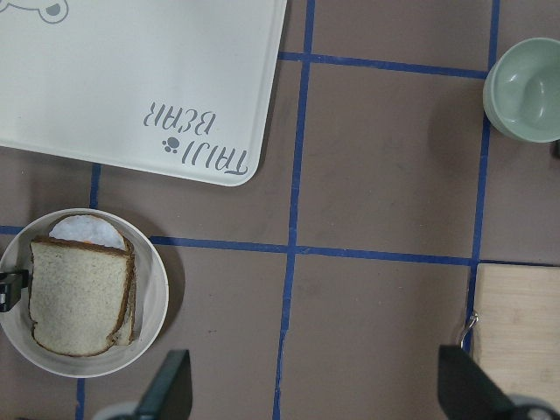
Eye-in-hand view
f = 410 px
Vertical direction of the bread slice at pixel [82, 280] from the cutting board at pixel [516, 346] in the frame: up
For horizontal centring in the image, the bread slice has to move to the right.
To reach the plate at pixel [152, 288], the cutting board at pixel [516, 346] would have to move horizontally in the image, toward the left.
